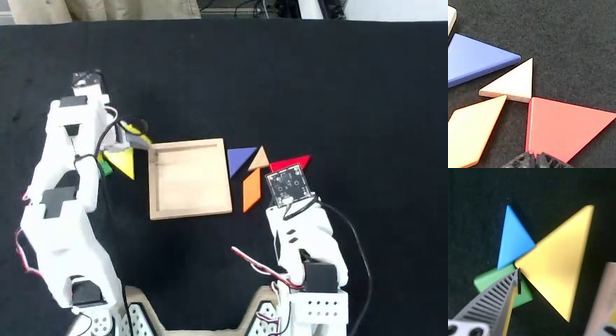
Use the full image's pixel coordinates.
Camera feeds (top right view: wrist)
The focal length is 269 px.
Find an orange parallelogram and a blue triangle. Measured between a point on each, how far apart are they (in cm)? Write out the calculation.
Orange parallelogram: at (462, 138), depth ≈ 15.7 cm
Blue triangle: at (467, 60), depth ≈ 17.6 cm
Difference across the image ≈ 4.9 cm
Depth difference = 17.6 − 15.7 = 1.9 cm
Straight-line distance = √(difference across the image² + depth difference²) = √(4.9² + 1.9²) = 5.3 cm
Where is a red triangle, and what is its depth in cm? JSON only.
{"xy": [561, 129], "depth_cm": 17.9}
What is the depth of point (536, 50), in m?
0.204
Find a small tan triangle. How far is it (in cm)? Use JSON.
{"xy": [512, 84], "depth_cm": 18.2}
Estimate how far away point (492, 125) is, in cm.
16.6
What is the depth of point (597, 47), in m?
0.226
